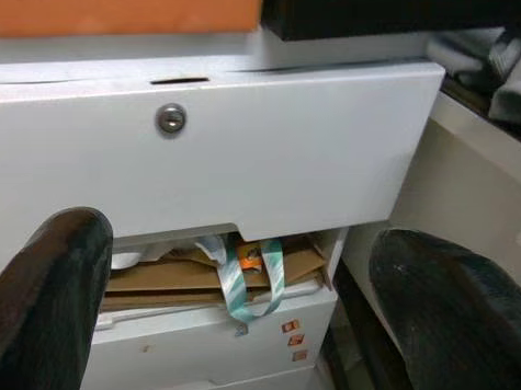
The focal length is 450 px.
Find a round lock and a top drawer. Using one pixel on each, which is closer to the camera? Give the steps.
Round lock: pixel (170, 118), depth ≈ 29.4 cm
Top drawer: pixel (278, 155), depth ≈ 33.4 cm
Comparison: 29.4 < 33.4
Closer to the camera: round lock
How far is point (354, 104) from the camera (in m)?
0.319
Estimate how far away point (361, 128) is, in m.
0.335
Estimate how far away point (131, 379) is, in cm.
52.9
